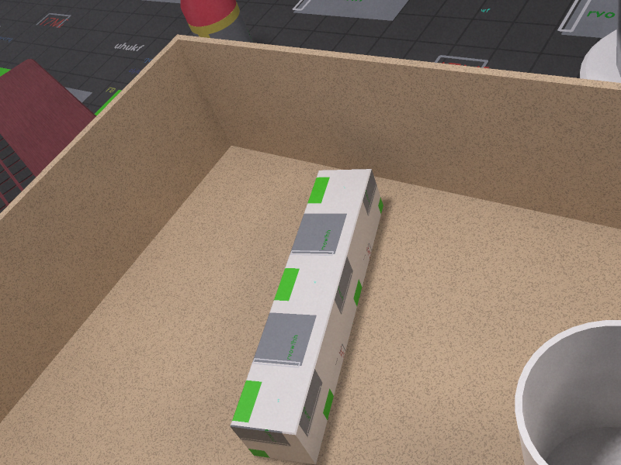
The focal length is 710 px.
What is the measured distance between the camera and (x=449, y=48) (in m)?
0.660

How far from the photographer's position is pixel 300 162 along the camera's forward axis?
61.0 cm

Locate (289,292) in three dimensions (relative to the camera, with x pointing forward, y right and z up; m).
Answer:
(0.463, -0.013, -0.039)

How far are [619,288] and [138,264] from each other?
36.4 centimetres

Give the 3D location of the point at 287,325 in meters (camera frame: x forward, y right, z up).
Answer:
(0.445, -0.014, -0.059)

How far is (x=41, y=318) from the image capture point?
0.525 metres

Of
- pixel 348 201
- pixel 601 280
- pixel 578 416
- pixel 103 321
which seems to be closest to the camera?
pixel 578 416

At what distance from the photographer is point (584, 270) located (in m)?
0.457

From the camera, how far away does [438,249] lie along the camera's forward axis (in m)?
0.504

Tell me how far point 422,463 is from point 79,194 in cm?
31.1

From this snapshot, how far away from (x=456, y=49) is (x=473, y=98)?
0.223 m

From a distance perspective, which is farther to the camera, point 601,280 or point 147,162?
point 147,162

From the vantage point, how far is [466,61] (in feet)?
2.097

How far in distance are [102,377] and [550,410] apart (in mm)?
318

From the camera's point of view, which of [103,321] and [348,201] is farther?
[103,321]

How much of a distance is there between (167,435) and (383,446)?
5.75 inches

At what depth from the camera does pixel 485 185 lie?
509 mm

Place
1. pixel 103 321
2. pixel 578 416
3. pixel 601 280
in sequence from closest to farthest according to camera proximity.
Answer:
pixel 578 416 → pixel 601 280 → pixel 103 321

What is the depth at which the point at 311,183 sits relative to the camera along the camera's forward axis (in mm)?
589

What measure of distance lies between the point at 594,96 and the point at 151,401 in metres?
0.344

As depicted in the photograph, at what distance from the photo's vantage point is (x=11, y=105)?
2.662 feet

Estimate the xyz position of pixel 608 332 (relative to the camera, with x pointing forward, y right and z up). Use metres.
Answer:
(0.318, 0.134, -0.045)
